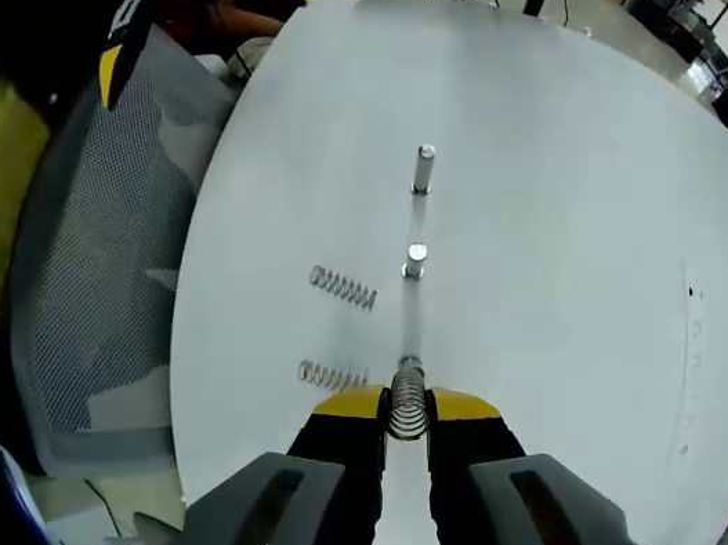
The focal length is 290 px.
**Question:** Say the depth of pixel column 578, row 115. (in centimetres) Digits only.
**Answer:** 24.9

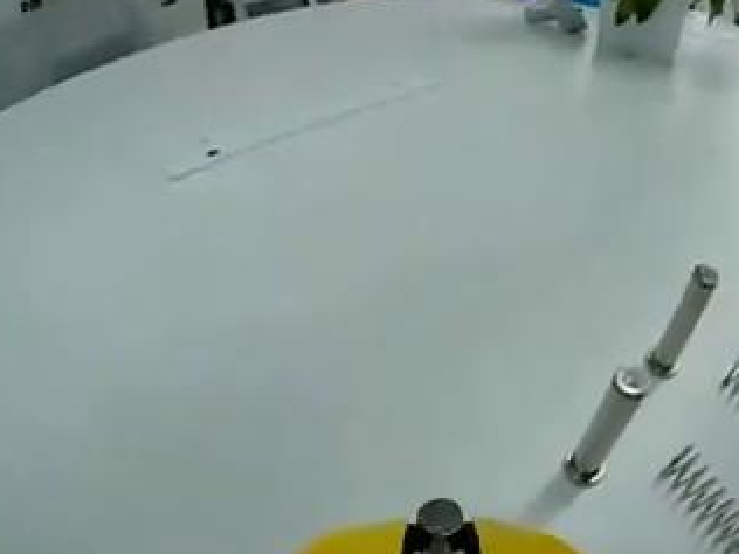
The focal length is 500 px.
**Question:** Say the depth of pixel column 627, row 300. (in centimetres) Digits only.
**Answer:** 24.0

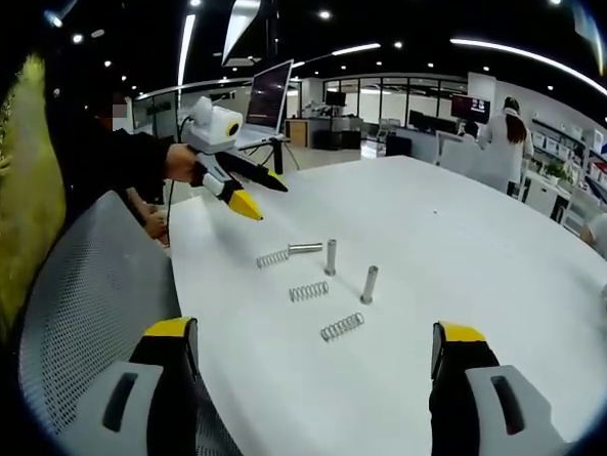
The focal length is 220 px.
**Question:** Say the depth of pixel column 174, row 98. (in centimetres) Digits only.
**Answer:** 443.1

